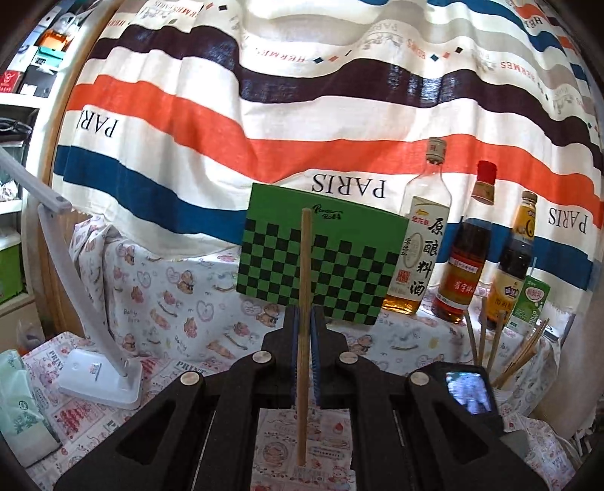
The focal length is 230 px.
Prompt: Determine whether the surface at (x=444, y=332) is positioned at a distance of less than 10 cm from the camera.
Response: no

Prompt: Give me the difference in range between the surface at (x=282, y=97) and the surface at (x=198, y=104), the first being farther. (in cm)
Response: 4 cm

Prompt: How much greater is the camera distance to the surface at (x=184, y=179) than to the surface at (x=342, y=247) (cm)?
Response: 4 cm

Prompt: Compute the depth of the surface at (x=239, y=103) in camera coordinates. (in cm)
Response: 28 cm

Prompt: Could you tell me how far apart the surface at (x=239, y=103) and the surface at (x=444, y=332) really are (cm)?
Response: 44 cm

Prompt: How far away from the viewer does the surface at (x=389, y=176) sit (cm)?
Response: 35 cm

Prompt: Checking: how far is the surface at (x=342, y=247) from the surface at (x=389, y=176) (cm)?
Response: 19 cm

